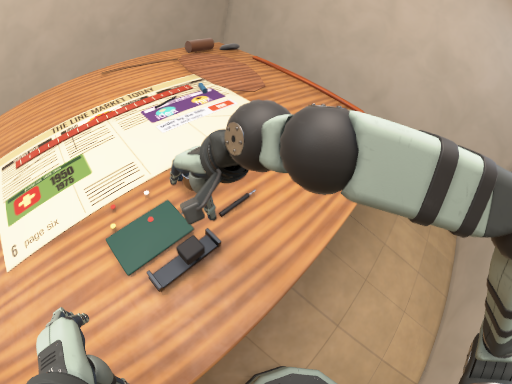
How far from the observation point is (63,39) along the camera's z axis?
141.6 cm

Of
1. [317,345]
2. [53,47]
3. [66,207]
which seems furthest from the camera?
[53,47]

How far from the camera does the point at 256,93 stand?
1214mm

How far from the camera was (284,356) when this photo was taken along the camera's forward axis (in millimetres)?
1028

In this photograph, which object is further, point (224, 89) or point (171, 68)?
point (171, 68)

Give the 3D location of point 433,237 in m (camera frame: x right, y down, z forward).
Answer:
(1.696, 0.435, 1.770)

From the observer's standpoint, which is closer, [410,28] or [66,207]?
[66,207]

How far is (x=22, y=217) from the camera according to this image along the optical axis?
0.491m

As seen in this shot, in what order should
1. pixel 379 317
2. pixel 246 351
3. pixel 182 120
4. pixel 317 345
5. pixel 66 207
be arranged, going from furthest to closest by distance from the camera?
pixel 379 317, pixel 317 345, pixel 246 351, pixel 182 120, pixel 66 207

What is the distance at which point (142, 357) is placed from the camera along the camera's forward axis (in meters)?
0.381

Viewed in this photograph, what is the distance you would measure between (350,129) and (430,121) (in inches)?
96.20

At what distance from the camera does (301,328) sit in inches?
45.09

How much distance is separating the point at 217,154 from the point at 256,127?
64 mm

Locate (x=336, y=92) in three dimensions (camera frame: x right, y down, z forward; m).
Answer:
(0.911, -1.126, 2.391)

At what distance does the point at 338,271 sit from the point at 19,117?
2193 mm

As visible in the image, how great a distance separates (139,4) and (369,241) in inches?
128.45

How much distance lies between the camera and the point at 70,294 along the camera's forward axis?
0.419 meters

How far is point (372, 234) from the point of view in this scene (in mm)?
1671

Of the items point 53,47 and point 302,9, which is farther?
point 302,9

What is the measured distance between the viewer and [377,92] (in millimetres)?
2063

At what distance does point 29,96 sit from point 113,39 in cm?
110.9

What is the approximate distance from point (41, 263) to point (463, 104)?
2908mm

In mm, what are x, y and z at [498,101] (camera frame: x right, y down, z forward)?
(2178, -813, 1178)
